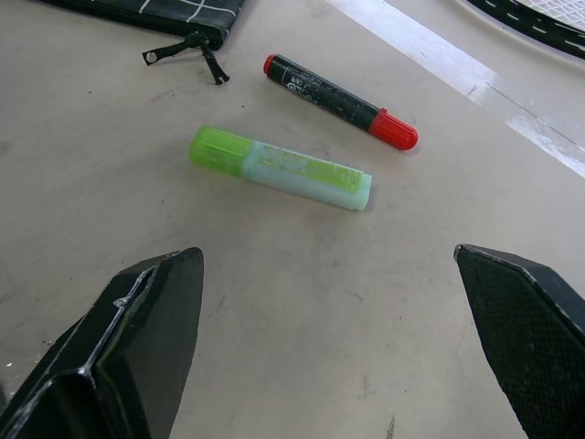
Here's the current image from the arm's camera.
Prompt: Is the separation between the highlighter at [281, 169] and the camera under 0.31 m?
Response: Yes

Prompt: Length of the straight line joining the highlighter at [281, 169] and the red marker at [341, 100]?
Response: 0.072 m

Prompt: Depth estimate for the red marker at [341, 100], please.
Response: 0.239 m

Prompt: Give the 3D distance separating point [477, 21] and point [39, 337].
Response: 0.400 m

